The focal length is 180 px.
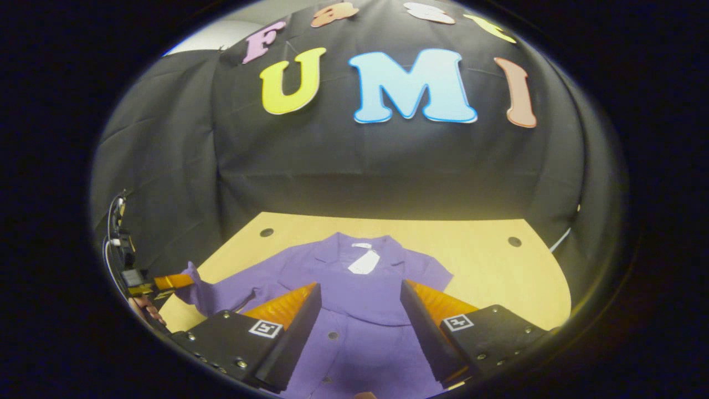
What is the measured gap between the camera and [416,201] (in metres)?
0.535

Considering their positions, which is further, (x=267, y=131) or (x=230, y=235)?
(x=230, y=235)

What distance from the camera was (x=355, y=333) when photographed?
212 millimetres

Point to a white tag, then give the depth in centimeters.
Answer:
[364,262], 41.3 centimeters

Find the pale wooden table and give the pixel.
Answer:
(487, 260)

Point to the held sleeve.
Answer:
[205,290]

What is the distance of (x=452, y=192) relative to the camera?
0.483m

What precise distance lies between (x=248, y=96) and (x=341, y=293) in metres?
0.869

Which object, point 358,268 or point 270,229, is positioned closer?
point 358,268

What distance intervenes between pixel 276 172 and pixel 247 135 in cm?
24.6

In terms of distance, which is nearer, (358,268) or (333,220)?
(358,268)

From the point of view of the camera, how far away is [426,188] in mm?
503

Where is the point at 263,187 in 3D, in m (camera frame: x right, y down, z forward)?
(-0.401, -0.083, 0.702)

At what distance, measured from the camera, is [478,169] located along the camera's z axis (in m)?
0.423

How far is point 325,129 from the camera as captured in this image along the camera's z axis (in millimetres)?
517

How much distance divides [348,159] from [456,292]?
1.641ft

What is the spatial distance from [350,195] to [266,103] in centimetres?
53.1

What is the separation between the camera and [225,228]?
0.862m

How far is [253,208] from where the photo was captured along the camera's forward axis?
790 millimetres

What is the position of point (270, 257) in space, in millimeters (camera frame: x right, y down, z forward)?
(-242, 172, 440)

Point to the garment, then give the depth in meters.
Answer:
(354, 299), 0.275 meters
